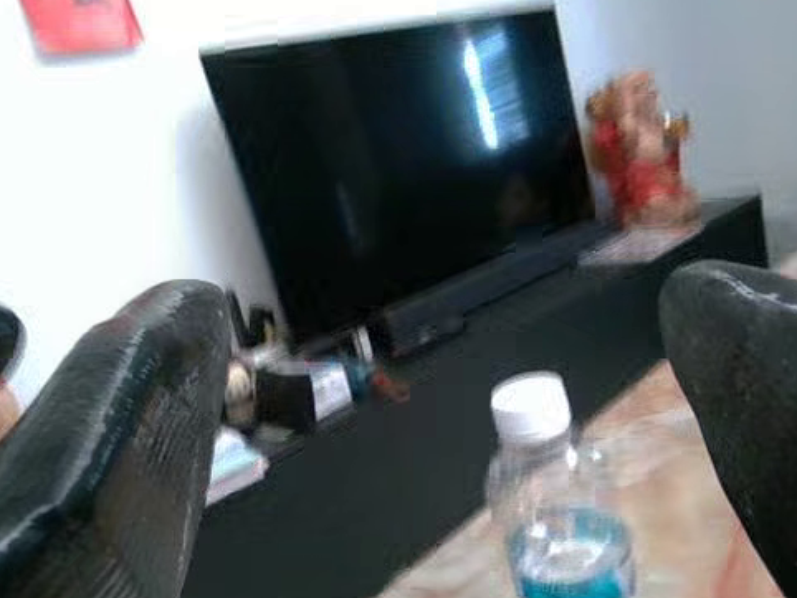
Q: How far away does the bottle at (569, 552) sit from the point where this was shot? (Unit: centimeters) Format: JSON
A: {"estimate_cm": 26.1}
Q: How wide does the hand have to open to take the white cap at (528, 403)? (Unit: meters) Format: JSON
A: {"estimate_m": 0.030}
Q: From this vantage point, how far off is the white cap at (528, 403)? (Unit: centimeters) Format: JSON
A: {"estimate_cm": 25.5}
